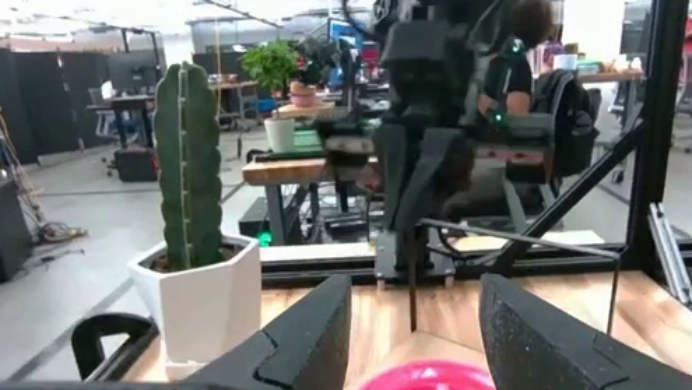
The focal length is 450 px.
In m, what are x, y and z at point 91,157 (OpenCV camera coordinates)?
(-3.374, -0.496, 6.296)

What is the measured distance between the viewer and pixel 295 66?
193.8cm

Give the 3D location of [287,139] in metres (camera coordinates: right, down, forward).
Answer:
(-0.255, -0.246, 2.045)

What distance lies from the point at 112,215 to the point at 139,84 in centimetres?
201.1

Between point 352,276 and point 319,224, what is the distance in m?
2.092

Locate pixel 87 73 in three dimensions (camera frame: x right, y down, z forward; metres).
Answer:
(-3.066, -1.443, 5.672)

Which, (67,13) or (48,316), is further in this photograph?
(67,13)

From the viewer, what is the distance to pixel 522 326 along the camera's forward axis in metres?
0.077

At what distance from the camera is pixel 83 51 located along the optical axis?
5520mm

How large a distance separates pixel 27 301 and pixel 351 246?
101.78 inches

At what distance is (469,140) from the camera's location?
13.02 inches

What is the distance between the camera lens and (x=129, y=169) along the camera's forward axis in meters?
5.296

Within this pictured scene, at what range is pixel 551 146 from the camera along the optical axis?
311 mm

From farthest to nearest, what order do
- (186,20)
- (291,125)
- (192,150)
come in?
(186,20) > (291,125) > (192,150)

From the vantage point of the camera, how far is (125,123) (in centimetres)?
561.7

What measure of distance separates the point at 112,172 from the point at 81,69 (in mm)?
1256

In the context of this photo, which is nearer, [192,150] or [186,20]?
[192,150]

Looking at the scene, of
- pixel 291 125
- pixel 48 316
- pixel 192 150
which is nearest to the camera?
pixel 192 150

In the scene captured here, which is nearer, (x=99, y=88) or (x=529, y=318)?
(x=529, y=318)

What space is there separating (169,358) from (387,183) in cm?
36.1

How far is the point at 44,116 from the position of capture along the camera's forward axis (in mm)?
5776

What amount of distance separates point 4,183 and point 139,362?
3.363m

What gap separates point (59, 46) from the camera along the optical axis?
5.566 metres
